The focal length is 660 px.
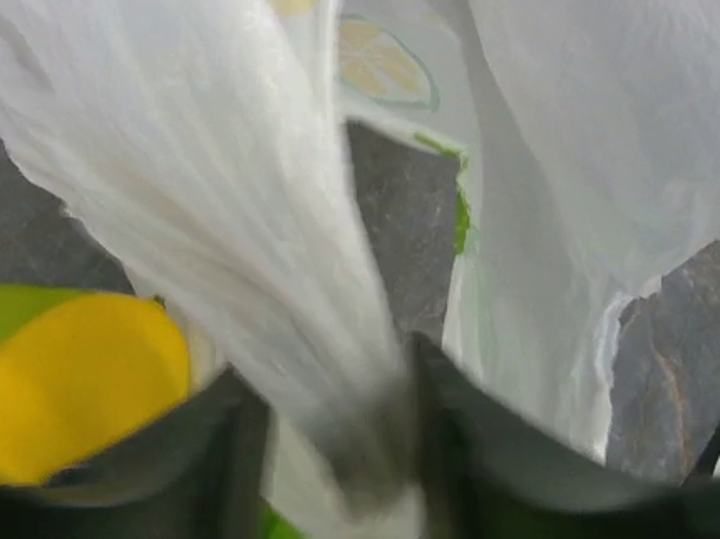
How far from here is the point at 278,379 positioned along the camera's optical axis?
0.120m

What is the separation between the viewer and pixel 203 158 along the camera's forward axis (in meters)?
0.108

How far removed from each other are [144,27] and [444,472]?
0.083 m

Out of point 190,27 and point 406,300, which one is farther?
point 406,300

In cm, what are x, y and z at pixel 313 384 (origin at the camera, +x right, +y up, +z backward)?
(-0.8, -2.1, -12.0)

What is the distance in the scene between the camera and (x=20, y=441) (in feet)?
0.523

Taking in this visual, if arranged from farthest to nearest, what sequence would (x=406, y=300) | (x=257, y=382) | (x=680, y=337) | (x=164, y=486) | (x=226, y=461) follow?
(x=680, y=337) > (x=406, y=300) > (x=257, y=382) > (x=226, y=461) > (x=164, y=486)

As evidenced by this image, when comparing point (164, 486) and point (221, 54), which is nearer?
point (164, 486)

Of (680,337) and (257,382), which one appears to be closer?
(257,382)

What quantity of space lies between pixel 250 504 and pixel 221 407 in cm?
2.2

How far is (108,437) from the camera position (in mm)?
168

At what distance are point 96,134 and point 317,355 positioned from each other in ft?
0.176

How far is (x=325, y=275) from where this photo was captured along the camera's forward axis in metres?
0.114

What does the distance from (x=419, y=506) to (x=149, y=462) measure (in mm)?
68

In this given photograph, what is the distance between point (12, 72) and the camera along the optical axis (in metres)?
0.108

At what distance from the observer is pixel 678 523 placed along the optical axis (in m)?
0.037

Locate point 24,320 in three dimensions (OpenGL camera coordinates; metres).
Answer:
(-0.109, -0.017, -0.211)

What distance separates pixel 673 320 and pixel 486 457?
40.2 centimetres

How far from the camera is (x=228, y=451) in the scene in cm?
9.2

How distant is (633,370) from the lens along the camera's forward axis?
40.6 cm

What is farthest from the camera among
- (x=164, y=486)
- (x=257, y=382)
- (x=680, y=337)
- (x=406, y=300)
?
(x=680, y=337)

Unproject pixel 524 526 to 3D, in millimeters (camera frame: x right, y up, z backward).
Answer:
(14, -22, -55)

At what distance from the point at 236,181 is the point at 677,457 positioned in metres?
0.378
